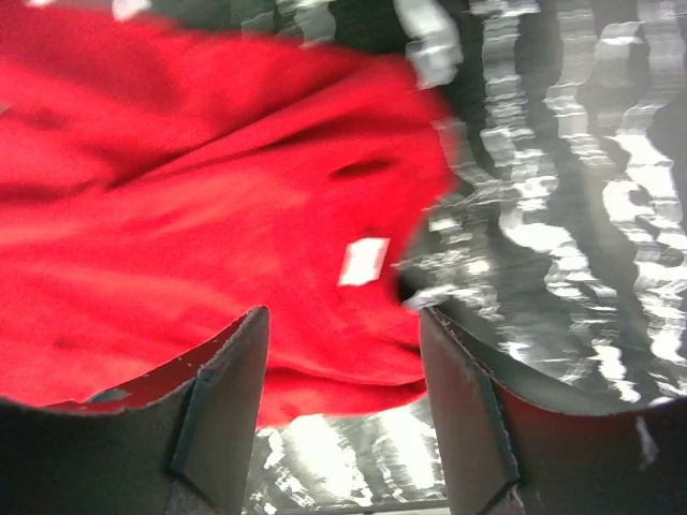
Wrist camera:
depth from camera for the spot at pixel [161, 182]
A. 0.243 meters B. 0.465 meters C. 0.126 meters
A
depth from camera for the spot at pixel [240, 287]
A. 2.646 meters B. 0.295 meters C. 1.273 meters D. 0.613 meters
B
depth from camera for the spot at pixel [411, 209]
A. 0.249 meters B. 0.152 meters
A
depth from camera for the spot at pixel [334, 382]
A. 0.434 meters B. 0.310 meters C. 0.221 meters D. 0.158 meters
B
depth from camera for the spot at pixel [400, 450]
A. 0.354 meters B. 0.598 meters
A
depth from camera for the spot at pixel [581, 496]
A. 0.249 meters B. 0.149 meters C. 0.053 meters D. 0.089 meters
C
